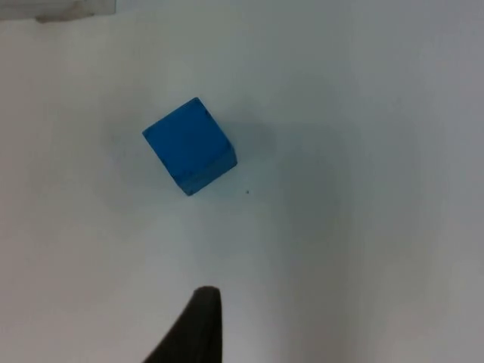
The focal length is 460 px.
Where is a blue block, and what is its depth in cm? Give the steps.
Pixel: (187, 139)
Edge pixels: (169, 113), (214, 179)
Span in pixels = sqrt((214 - 169)**2 + (179 - 113)**2) = 80 px
Actual span ~ 6.2 cm
Depth = focal length * actual span / span in pixels = 460 * 6.2 / 80 = 35.6 cm
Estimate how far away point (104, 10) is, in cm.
40.9
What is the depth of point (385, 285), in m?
0.351
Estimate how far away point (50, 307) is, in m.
0.364
